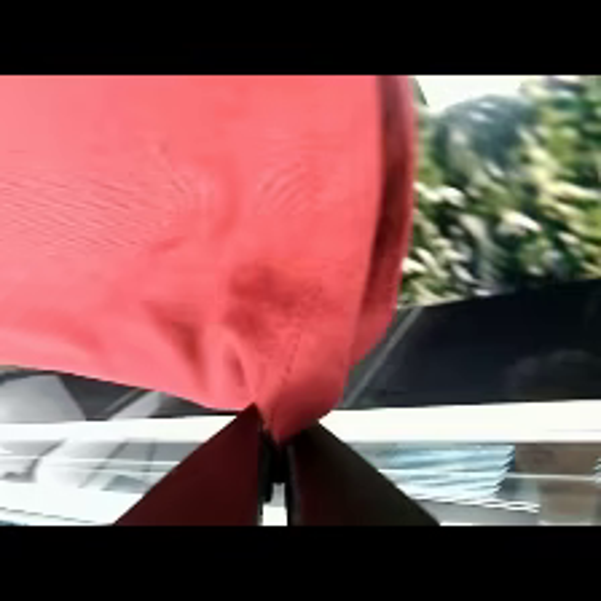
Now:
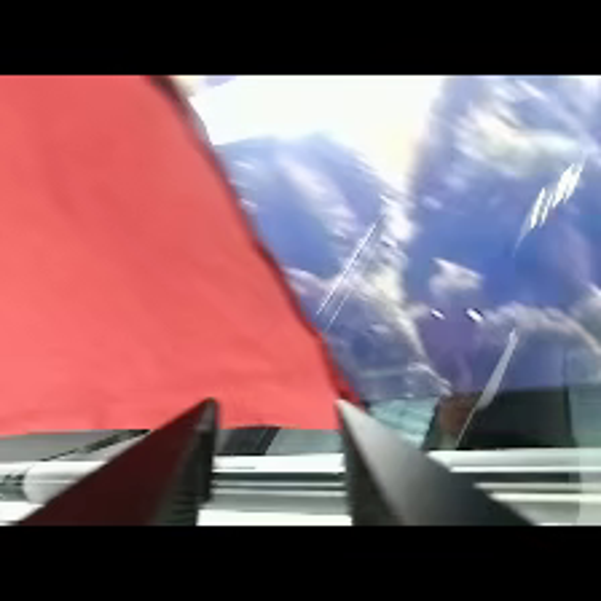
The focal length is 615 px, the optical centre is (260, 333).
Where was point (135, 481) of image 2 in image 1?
on the gripper
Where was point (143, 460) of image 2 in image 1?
on the gripper
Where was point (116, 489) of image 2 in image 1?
on the gripper
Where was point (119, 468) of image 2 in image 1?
on the gripper
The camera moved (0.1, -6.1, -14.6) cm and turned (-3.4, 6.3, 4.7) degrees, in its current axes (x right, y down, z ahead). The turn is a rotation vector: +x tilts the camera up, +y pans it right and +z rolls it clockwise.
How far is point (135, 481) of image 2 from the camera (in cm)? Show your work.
In image 1: it moves with the camera, so can't triangulate
Depth ≈ 13.7 cm
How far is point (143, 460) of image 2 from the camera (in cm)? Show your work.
In image 1: it moves with the camera, so can't triangulate
Depth ≈ 14.9 cm
